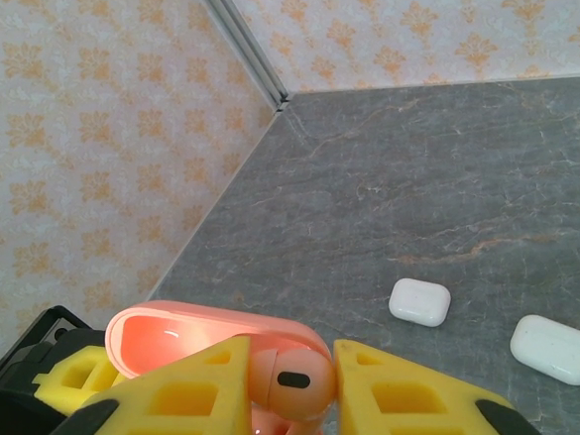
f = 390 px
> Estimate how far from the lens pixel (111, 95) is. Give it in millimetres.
628 mm
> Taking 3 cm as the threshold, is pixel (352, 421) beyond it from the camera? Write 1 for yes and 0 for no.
1
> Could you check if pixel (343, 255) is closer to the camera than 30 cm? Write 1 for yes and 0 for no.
0
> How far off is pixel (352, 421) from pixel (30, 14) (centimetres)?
67.6 cm
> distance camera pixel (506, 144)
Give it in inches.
18.8 in
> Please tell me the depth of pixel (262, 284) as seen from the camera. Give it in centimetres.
54.0 cm
